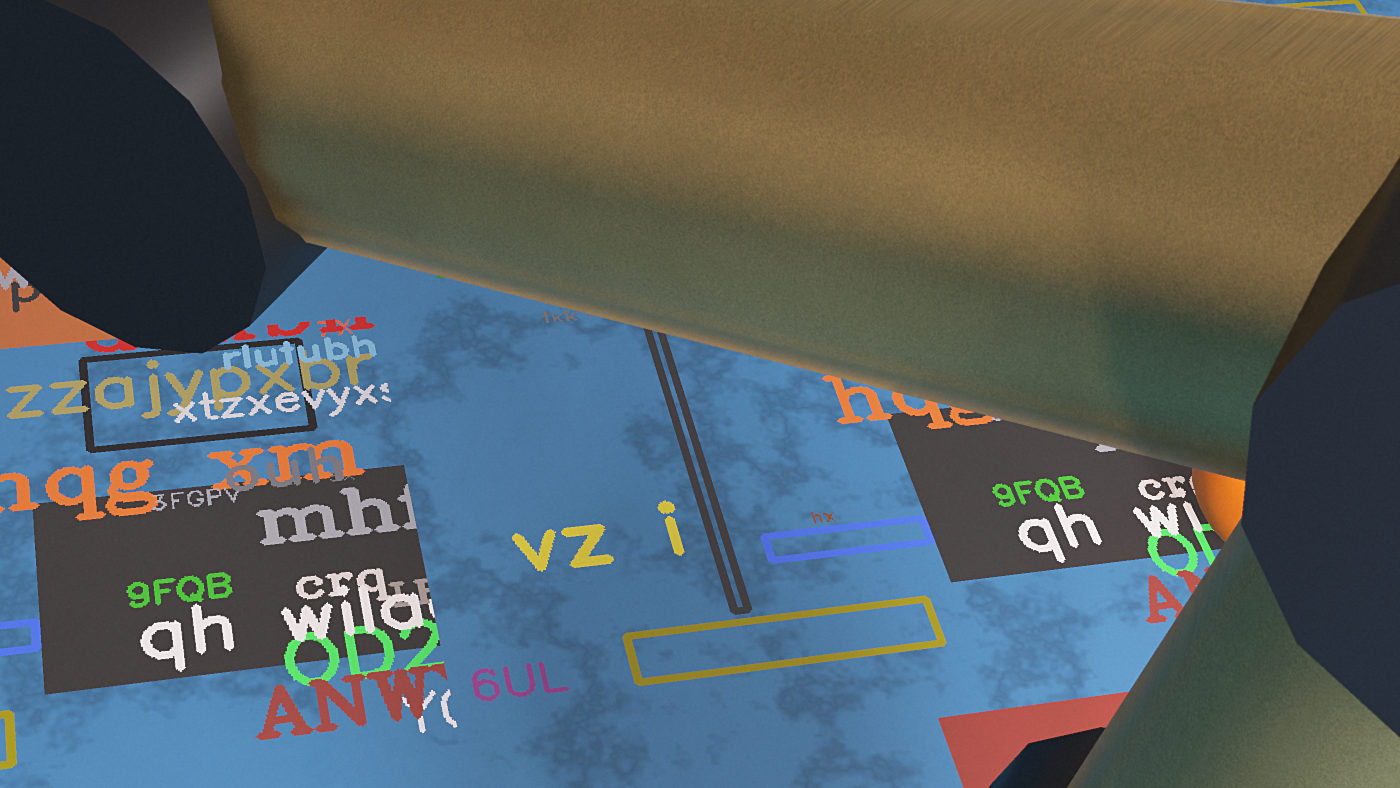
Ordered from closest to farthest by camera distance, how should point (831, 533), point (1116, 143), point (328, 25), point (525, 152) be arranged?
point (1116, 143) < point (525, 152) < point (328, 25) < point (831, 533)

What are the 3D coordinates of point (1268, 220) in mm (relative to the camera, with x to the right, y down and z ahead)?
(82, -25, 338)

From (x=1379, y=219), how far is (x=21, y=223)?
1.161ft

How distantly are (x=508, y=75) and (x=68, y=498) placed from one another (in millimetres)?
387

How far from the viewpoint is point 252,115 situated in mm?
502

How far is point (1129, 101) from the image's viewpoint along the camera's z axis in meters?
0.36

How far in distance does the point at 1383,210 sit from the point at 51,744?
513mm

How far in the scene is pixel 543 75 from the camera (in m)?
0.44

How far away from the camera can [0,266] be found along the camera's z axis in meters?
0.85

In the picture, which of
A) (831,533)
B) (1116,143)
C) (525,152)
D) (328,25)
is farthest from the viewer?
(831,533)

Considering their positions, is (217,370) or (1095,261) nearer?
(1095,261)

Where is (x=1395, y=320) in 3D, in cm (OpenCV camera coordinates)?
(8.6, -0.9, 29.2)

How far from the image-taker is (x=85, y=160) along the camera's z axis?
0.53 metres

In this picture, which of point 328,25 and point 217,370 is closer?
point 328,25

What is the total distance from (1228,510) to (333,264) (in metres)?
0.33

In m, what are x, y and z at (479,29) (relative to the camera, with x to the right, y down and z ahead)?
(-0.043, -0.071, 0.456)

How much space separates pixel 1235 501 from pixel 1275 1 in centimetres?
34.5

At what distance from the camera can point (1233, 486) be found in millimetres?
785

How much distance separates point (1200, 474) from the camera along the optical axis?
31.51 inches

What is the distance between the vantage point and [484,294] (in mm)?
867

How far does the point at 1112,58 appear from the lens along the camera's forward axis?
36.6 cm

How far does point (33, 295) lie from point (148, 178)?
0.34 m
